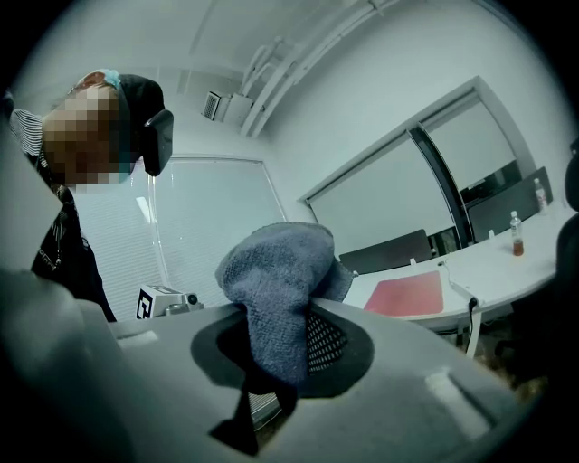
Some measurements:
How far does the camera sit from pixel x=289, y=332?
77 mm from the camera.
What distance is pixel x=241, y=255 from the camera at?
Its depth is about 93 mm.
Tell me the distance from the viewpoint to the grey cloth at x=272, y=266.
The camera is 91 mm from the grey cloth at x=272, y=266.
